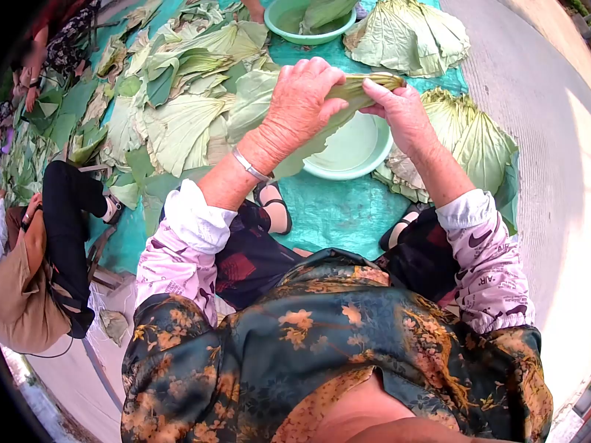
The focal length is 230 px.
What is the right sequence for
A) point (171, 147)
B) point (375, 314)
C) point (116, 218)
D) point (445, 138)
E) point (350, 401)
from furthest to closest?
point (116, 218), point (171, 147), point (445, 138), point (375, 314), point (350, 401)

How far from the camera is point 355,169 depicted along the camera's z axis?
63.1 cm

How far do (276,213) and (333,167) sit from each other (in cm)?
25.1

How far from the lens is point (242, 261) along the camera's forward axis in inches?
14.87

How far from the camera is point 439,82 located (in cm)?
65.4

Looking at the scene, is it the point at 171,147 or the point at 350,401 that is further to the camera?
the point at 171,147

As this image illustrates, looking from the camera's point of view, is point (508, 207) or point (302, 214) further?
point (302, 214)

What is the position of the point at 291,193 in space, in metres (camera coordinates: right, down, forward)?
(-0.014, -0.091, 0.733)

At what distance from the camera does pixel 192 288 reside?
0.235 meters

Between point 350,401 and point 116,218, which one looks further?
point 116,218

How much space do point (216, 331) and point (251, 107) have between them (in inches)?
12.74

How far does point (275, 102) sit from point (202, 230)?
6.75 inches

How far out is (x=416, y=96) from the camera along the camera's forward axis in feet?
0.740

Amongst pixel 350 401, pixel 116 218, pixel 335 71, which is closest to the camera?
pixel 350 401

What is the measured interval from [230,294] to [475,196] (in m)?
0.415

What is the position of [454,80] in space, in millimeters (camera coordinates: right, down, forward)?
(671, -621, 651)

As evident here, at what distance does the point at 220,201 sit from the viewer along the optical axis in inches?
9.87

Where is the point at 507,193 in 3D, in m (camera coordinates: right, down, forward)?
(0.615, -0.082, 0.441)

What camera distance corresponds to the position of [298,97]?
218mm

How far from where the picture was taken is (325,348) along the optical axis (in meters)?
0.218

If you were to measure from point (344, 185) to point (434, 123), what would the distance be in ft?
1.199

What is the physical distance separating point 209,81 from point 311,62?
0.608 meters

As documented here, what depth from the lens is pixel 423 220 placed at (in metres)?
0.365
